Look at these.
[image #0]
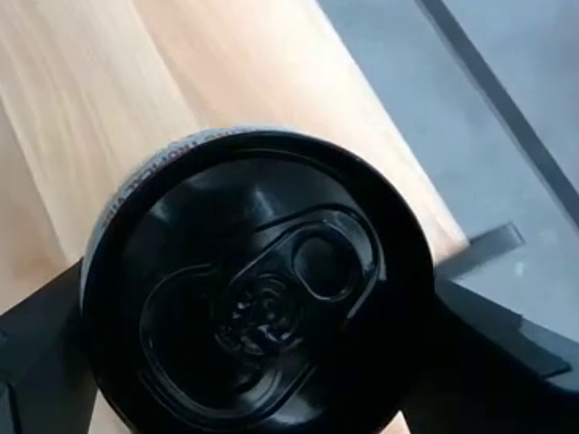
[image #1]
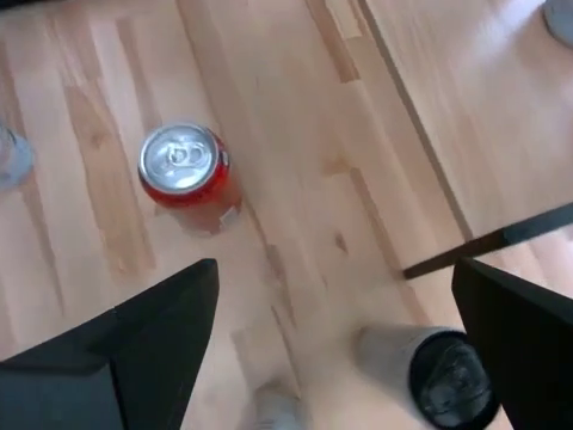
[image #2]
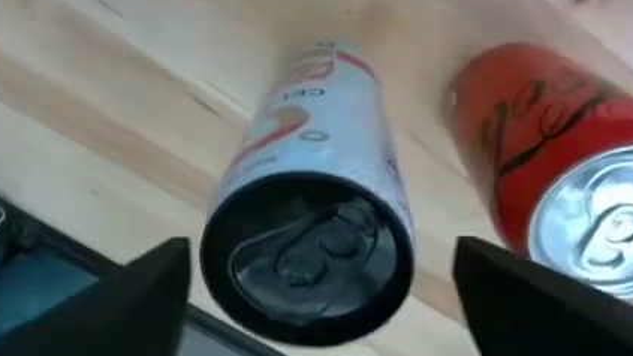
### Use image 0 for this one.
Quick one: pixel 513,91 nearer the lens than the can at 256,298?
no

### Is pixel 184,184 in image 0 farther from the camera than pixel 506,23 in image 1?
no

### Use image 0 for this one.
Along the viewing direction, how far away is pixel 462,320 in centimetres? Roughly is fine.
8

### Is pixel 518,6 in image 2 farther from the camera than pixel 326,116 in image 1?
no

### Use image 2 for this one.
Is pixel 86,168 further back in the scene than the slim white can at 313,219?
yes

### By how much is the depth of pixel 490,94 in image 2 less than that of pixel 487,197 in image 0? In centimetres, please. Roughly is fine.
137

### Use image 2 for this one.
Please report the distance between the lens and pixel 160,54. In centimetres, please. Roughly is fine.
25

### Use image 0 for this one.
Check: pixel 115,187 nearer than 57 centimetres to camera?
yes

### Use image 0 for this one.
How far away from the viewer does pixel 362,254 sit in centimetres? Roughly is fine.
8

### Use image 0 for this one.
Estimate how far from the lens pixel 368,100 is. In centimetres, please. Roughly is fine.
31

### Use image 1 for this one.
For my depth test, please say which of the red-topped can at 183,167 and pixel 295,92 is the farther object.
pixel 295,92

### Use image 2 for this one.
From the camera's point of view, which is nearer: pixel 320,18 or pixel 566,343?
pixel 566,343

